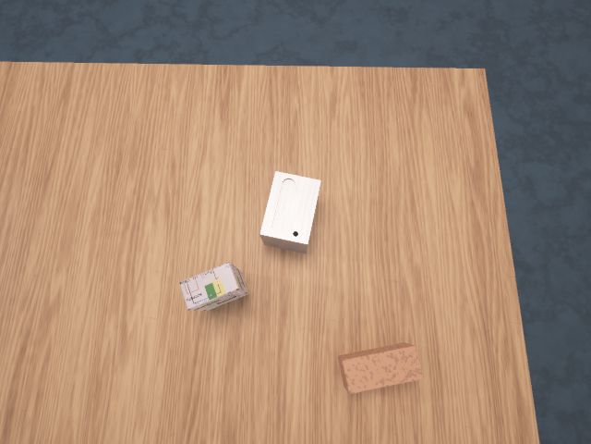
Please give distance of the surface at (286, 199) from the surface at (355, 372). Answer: 19.3cm.
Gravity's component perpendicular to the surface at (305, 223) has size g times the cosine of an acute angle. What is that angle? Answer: 0 deg.
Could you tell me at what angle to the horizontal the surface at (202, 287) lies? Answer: 0 deg.
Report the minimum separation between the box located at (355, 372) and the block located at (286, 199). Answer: 12.1cm.
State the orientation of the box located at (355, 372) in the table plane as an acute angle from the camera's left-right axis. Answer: 11 deg.
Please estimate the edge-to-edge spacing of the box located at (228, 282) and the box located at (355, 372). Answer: 12.2cm.
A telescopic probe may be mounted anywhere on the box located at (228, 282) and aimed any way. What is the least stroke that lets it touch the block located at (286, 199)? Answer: 4.2cm.
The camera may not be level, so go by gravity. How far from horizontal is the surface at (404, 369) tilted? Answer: 0 deg.
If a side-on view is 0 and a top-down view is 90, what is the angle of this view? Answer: 75 deg.
